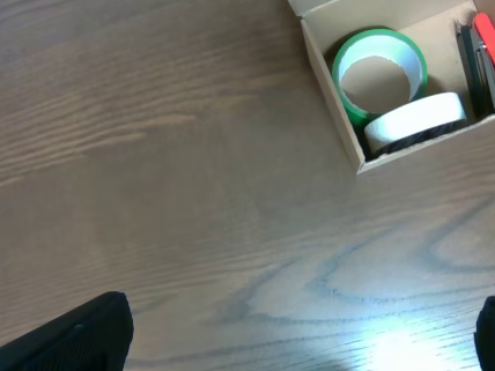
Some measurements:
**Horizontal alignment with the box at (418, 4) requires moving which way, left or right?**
right

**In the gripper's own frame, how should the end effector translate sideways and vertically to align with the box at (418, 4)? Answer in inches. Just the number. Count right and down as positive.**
(4.6, -2.7)

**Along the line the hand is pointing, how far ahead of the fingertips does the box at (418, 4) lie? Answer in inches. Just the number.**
13.3

